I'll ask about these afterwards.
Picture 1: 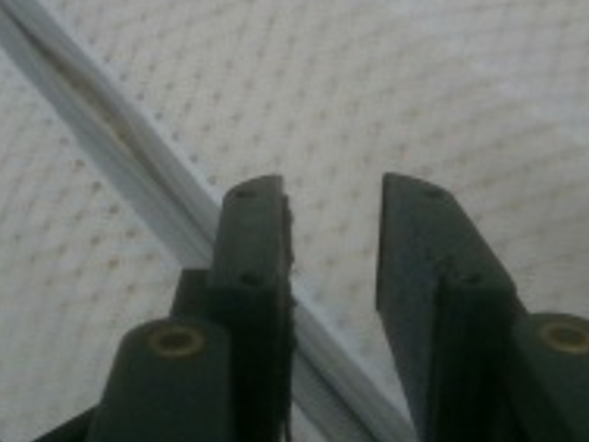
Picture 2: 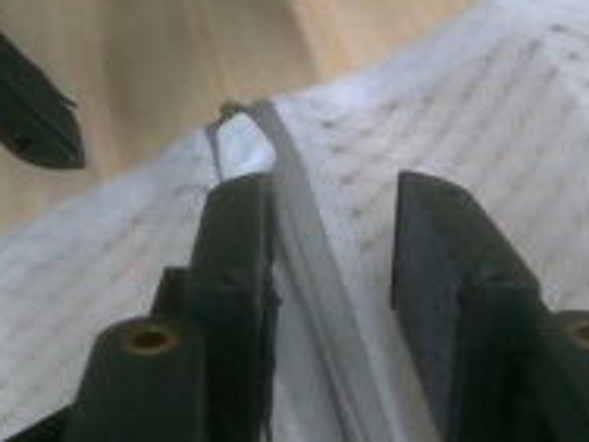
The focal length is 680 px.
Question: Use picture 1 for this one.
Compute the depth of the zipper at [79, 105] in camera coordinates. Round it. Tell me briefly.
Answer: Close to 7 in.

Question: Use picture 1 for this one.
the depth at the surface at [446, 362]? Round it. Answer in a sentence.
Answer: The depth is 3 in.

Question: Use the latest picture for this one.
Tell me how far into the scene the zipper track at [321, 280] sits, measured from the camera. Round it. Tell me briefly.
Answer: Around 5 in.

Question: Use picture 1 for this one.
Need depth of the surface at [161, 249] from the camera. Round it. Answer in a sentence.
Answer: The camera is 7 in from the surface at [161, 249].

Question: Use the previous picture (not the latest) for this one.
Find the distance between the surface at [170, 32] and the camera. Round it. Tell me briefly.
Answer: Around 7 in.

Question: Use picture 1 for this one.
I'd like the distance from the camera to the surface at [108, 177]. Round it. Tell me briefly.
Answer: 7 in from the camera.

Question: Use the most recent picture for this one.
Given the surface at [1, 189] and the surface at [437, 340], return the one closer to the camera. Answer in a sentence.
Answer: I'd say the surface at [437, 340].

